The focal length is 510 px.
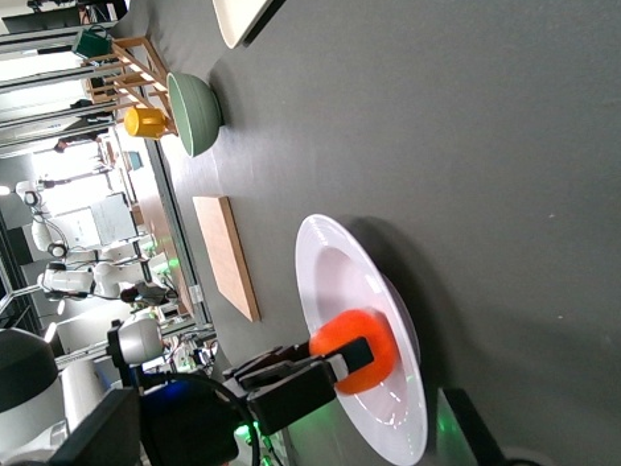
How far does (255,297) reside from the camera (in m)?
0.933

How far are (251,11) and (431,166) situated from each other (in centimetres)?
30.5

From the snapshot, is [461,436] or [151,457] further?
[151,457]

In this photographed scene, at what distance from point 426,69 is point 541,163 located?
95mm

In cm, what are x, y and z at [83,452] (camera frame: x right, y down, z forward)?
(-5.3, 5.1, 11.9)

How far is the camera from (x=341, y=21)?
368 millimetres

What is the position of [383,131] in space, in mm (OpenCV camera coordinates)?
(51, -71, 356)

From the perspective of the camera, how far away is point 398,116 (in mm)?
335

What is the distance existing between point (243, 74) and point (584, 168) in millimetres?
481

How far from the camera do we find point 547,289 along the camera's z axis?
0.255m

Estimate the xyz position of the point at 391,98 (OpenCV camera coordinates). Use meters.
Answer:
(0.053, -0.089, 0.335)

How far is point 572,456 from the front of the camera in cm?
27.2

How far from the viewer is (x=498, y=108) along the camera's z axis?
25.0 centimetres

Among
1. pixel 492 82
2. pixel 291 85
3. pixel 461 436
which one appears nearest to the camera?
pixel 461 436

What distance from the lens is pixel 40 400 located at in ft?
1.268

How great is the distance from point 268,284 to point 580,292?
1.973ft

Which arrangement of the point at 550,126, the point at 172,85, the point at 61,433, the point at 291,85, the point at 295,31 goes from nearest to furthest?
the point at 550,126 < the point at 61,433 < the point at 295,31 < the point at 291,85 < the point at 172,85

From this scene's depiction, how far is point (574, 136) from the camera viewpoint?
215mm

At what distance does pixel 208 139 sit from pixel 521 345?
597 millimetres

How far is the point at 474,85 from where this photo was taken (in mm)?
261

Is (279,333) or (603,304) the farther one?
(279,333)

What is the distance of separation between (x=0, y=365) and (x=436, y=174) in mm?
344

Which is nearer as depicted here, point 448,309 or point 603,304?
point 603,304
